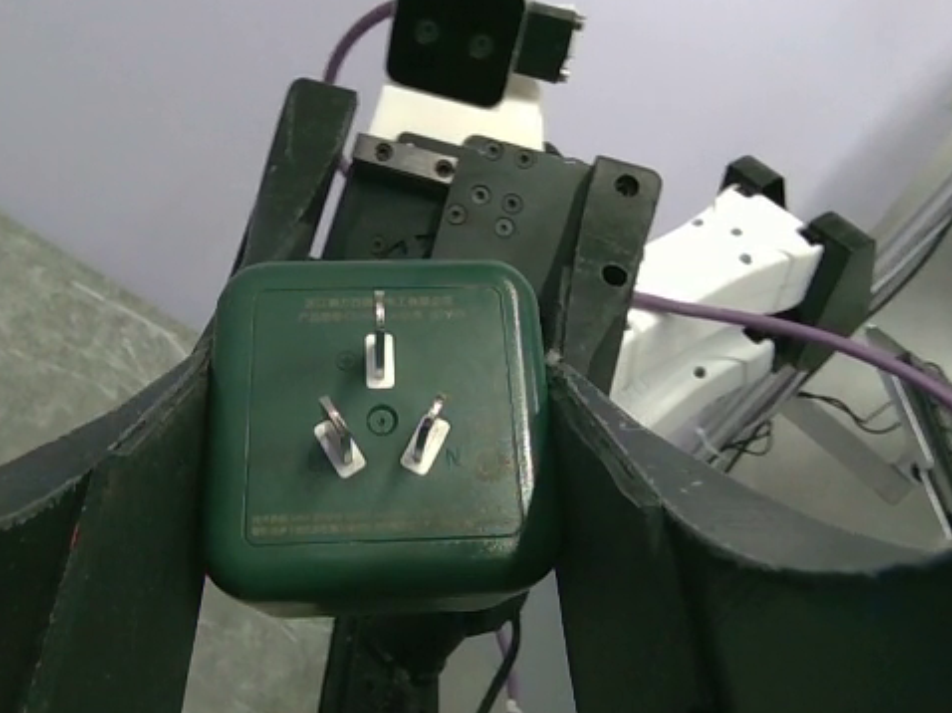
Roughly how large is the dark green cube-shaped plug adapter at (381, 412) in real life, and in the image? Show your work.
Physical span ≈ 5.3 cm
Endpoints: (381, 263), (381, 610)
Apparent span = 610 − 263 = 347 px
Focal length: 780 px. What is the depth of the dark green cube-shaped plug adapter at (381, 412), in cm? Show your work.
Depth = focal length × physical span ÷ apparent span = 780 × 5.3 ÷ 347 = 11.9 cm
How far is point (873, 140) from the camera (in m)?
0.691
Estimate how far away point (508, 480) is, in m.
0.101
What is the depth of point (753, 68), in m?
0.676
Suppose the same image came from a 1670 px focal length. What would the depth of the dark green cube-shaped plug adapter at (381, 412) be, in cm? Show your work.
Depth = focal length × physical span ÷ apparent span = 1670 × 5.3 ÷ 347 = 25.5 cm
